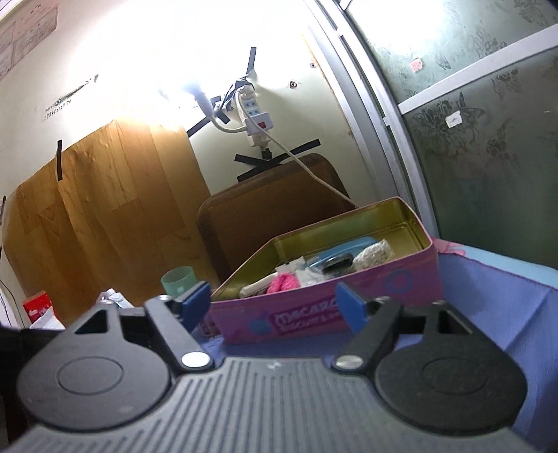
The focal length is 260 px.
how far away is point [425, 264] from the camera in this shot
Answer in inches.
It's about 9.0 inches away.
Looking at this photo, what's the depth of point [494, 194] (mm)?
Roughly 305 millimeters.
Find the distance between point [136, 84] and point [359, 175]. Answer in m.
That's roughly 0.680 meters.
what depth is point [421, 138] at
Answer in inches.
Estimated at 17.1 inches.
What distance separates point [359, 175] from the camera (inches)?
Its depth is about 26.7 inches.
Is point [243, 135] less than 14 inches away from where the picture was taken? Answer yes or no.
No
